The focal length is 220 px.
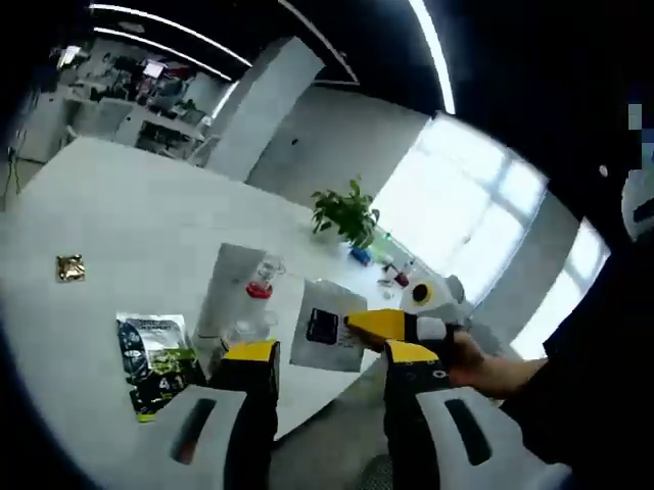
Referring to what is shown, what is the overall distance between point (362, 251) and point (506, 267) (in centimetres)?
175.8

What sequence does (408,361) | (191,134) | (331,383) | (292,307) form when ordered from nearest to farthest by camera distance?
(408,361) < (331,383) < (292,307) < (191,134)

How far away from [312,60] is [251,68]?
3.034 ft

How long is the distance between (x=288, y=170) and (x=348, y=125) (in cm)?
120.5

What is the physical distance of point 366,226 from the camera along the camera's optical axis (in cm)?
106.8

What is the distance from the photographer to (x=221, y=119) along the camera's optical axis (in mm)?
2407

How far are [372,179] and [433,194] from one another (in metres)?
0.807

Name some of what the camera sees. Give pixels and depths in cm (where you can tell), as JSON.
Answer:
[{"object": "dark green packet", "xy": [152, 356]}, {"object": "dark label", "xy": [320, 327], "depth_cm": 13.1}, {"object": "small gold packet", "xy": [69, 267]}, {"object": "pale flat tray", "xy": [230, 275], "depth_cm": 22.0}, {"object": "clear bottle", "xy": [249, 329]}, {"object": "white table", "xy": [123, 203]}]

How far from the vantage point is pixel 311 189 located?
3067 millimetres

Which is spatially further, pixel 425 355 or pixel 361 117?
pixel 361 117

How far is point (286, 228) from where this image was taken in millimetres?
991

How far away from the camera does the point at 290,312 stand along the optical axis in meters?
0.479

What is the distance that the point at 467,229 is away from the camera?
2046 mm

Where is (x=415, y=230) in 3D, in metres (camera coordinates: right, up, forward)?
(0.970, 0.169, 2.361)

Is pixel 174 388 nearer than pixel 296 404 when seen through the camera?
Yes

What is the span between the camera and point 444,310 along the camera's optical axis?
8.40 inches

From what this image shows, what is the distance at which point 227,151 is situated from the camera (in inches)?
99.41

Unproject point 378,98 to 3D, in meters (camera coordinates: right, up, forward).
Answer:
(0.724, 2.242, 2.704)
